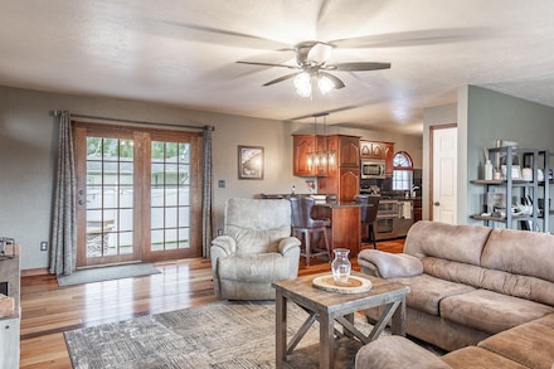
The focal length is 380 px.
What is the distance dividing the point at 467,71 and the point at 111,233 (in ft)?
16.4

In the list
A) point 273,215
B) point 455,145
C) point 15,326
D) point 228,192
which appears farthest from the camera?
point 228,192

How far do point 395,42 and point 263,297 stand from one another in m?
2.65

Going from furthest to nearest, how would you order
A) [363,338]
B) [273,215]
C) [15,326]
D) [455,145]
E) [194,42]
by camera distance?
[455,145]
[273,215]
[194,42]
[363,338]
[15,326]

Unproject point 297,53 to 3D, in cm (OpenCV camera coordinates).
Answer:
(17, -105, 301)

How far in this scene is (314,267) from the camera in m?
5.41

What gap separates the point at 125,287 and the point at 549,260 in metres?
4.13

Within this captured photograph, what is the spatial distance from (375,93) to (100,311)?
3.97 m

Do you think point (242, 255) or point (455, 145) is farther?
point (455, 145)

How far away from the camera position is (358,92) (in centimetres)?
483

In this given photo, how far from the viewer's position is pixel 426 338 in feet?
9.01

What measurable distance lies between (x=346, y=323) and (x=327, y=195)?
4.80 metres

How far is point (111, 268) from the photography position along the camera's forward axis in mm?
5310

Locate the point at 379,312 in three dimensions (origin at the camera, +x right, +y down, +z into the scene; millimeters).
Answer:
(815, 1011, 3008)

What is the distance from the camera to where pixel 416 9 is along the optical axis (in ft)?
7.74

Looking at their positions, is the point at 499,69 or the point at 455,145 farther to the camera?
the point at 455,145

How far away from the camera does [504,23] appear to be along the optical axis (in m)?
2.57

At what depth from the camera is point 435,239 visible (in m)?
3.30

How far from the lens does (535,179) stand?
14.9 feet

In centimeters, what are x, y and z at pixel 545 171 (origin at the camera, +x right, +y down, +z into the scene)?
(330, -16, 456)

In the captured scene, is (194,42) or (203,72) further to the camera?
(203,72)

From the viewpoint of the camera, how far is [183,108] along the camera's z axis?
595 cm

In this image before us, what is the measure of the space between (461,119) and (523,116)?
1.34 m
